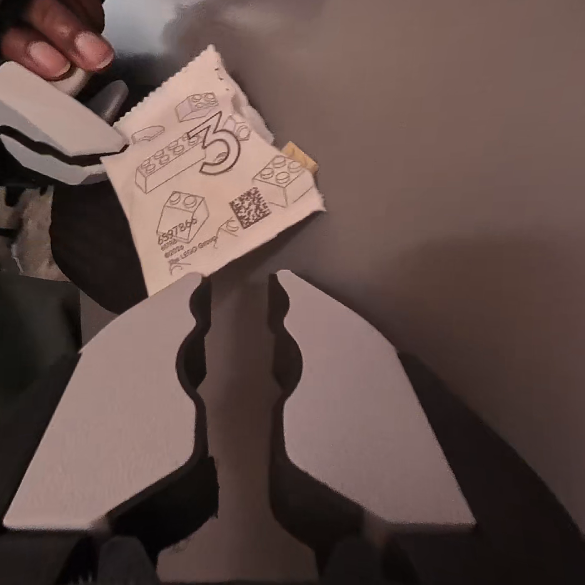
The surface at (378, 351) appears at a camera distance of 9.8 cm.
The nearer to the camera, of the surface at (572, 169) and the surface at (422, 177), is the surface at (572, 169).
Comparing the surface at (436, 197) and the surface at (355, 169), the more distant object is the surface at (355, 169).
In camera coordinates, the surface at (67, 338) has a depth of 31.1 cm.
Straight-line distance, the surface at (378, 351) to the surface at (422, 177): 5.6 cm.
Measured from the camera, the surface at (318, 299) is 11.4 cm away.
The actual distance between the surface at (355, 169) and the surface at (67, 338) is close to 26.0 cm.
